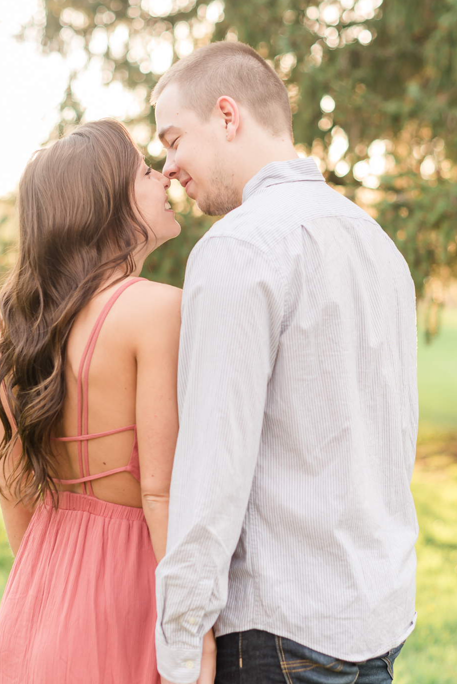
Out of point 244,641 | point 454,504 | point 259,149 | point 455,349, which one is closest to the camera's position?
point 244,641

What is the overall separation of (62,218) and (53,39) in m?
5.75

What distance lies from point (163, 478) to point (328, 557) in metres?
0.38

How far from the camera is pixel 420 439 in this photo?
1105 cm

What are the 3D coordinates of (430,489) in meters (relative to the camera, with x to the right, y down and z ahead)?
(2.02, 1.47, 7.85)

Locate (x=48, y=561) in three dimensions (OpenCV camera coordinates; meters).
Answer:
(-0.40, 0.49, 1.76)

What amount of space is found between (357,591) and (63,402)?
71 cm

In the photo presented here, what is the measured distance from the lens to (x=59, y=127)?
6.37m

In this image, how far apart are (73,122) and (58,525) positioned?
5169 mm

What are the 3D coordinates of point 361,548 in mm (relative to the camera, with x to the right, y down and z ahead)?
(249, 387, 1471)

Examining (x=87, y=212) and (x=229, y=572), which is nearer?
(x=229, y=572)

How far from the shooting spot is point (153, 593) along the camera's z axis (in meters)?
1.67

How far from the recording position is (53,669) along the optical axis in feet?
5.32

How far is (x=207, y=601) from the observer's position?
135cm

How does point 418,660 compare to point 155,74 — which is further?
point 155,74

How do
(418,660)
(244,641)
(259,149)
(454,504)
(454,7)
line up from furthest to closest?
(454,504) → (454,7) → (418,660) → (259,149) → (244,641)

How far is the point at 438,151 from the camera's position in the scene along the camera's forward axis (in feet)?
22.4

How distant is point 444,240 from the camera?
584 cm

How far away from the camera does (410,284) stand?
1675mm

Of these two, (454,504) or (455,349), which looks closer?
(454,504)

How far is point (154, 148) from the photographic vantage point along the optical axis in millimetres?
6022

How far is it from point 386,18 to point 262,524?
599 centimetres

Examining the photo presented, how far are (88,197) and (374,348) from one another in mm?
695
